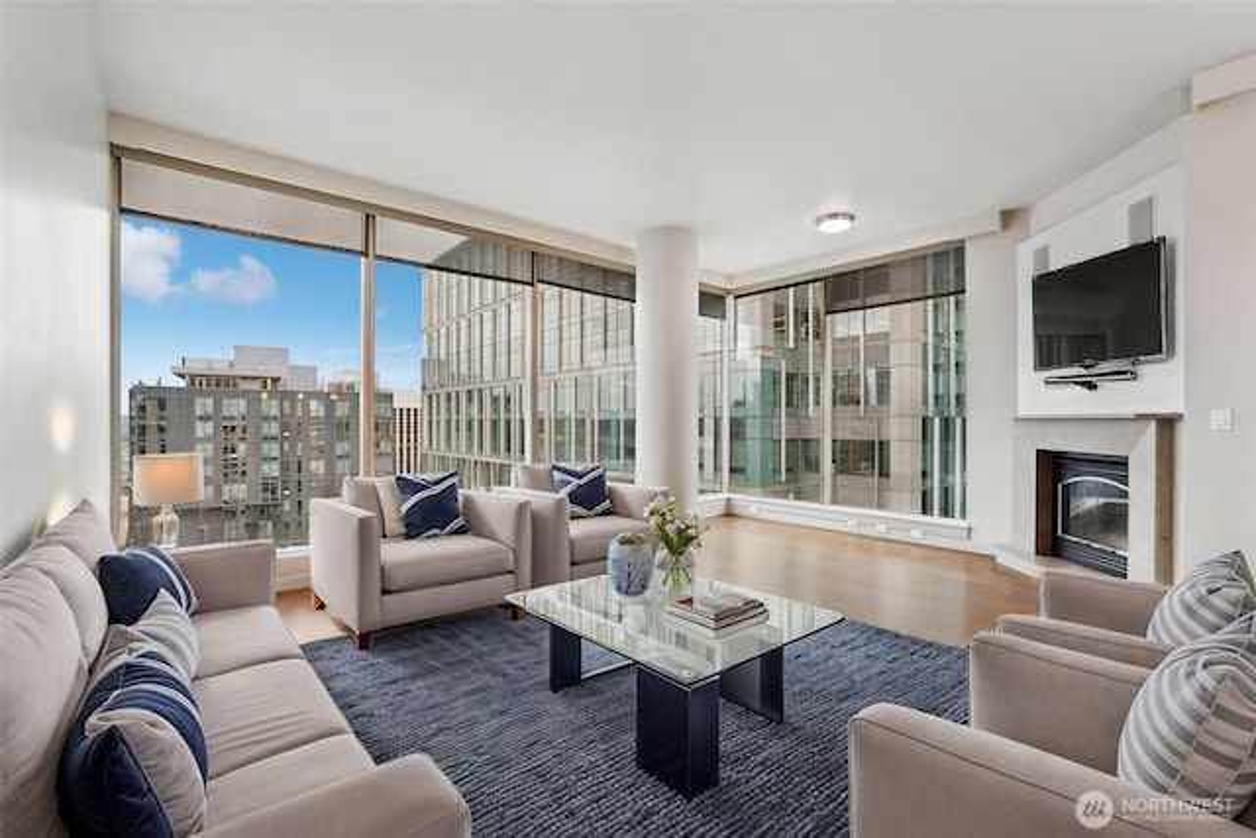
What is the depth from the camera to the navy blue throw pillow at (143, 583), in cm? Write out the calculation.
Opposite edges: (103, 594), (187, 579)
True size parallel to the image plane ≈ 25.3 cm
Size in pixels = √((187 − 103)² + (594 − 579)²) = 85 px
Focal length ≈ 610 px
Distance = focal length × true size / size in pixels = 610 × 25.3 / 85 = 181.6 cm
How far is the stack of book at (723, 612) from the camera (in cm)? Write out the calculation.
Opposite edges: (667, 608), (768, 615)
True size parallel to the image plane ≈ 38.2 cm
Size in pixels = √((768 − 667)² + (615 − 608)²) = 101 px
Distance = focal length × true size / size in pixels = 610 × 38.2 / 101 = 230.7 cm
